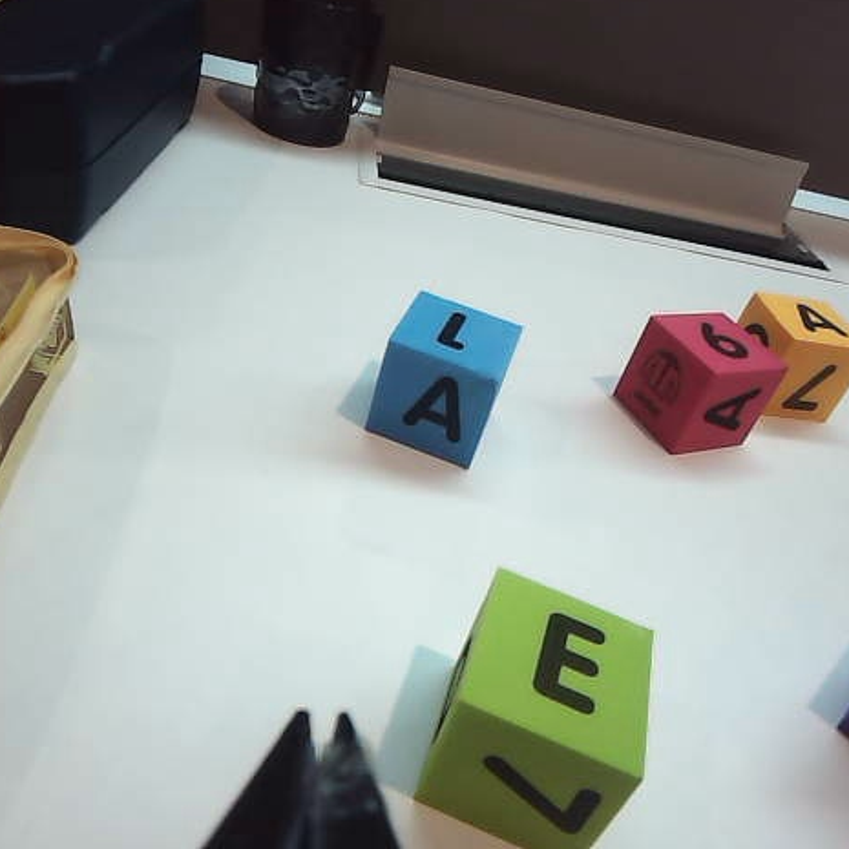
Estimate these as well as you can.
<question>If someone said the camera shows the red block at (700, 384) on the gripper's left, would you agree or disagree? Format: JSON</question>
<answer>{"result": "disagree"}</answer>
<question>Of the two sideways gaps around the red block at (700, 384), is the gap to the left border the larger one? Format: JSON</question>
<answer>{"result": "yes"}</answer>
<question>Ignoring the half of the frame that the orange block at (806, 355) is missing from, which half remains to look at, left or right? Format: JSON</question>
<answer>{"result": "right"}</answer>
